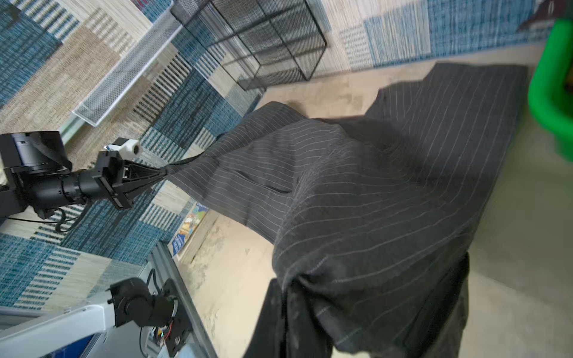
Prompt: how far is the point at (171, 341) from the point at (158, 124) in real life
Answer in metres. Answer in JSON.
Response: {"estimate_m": 0.602}

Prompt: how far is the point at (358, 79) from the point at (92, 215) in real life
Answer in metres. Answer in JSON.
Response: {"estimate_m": 0.883}

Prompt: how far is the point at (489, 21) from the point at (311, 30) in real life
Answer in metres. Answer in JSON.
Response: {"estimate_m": 0.367}

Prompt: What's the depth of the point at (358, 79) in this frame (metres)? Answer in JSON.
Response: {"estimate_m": 0.537}

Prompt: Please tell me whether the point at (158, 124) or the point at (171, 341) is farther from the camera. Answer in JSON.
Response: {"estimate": "point at (158, 124)"}

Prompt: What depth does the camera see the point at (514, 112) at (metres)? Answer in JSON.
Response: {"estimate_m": 0.275}

